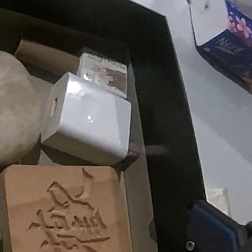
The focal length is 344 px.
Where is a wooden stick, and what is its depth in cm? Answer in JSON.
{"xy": [40, 55], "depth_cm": 22.0}
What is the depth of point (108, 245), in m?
0.189
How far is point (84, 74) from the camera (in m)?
0.228
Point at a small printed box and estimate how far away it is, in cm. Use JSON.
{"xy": [104, 72], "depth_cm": 24.0}
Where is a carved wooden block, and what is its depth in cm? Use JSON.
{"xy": [66, 222], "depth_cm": 18.1}
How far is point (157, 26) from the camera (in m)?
0.232
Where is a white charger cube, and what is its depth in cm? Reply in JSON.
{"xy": [89, 124], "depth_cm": 20.5}
